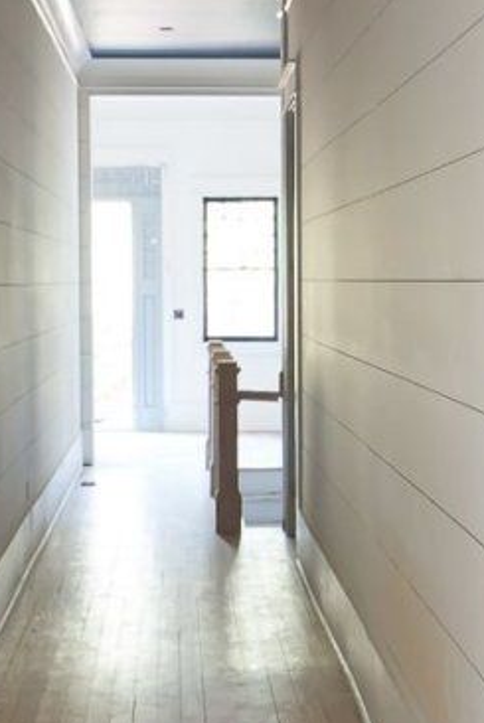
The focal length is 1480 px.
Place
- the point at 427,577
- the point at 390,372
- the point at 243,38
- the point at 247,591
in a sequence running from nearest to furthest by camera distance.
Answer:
1. the point at 427,577
2. the point at 390,372
3. the point at 247,591
4. the point at 243,38

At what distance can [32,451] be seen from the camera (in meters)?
7.08

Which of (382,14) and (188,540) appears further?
(188,540)

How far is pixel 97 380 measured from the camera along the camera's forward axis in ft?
45.6

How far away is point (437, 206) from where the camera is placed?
3.16 metres

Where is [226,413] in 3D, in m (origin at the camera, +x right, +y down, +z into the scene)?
(-0.08, 0.27, 7.76)

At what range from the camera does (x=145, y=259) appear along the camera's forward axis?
1316cm

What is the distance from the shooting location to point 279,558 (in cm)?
717

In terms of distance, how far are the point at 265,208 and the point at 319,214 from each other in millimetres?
7287

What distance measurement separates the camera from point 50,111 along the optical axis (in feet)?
26.0

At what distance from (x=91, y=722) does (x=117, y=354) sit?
9.18m

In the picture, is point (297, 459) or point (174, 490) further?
point (174, 490)

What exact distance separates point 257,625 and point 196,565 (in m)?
1.29

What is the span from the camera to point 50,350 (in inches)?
316

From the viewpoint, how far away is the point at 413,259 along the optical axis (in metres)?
3.48

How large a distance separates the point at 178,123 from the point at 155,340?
1.94 m

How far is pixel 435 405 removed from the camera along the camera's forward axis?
3.20 metres

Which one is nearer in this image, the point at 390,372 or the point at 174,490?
the point at 390,372

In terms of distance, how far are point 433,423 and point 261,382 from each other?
10149mm

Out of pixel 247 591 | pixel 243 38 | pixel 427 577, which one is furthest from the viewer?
pixel 243 38

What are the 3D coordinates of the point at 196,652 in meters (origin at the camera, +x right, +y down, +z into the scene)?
(-0.16, 1.02, 5.24)

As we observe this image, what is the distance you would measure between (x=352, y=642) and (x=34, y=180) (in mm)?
3181

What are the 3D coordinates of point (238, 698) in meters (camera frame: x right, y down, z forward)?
(-0.01, 1.05, 4.65)
